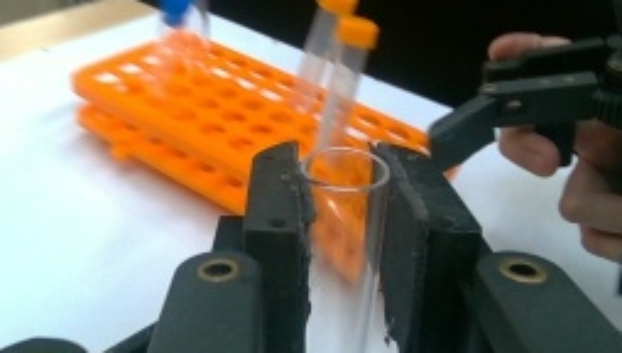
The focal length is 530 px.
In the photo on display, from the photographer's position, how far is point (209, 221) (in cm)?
32.8

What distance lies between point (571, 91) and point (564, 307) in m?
0.196

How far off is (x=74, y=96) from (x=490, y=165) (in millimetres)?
340

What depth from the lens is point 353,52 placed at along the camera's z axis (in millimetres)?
284

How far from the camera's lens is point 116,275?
11.03 inches

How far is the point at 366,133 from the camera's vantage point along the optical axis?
0.358m

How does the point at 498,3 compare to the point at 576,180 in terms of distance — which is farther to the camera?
the point at 498,3

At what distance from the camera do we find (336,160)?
0.106 m

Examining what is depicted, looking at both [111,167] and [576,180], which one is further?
[111,167]

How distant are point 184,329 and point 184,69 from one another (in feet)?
1.115

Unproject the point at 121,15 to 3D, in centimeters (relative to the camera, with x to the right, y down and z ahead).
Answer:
(-21.8, -18.4, 60.0)

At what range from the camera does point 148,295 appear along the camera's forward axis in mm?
274

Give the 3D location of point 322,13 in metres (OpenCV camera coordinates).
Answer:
(0.006, -0.099, 0.323)

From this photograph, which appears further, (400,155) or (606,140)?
(606,140)

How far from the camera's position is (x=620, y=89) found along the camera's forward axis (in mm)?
232

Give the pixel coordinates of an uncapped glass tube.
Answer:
(341, 292)

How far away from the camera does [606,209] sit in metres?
0.260

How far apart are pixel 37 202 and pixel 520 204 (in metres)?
0.336
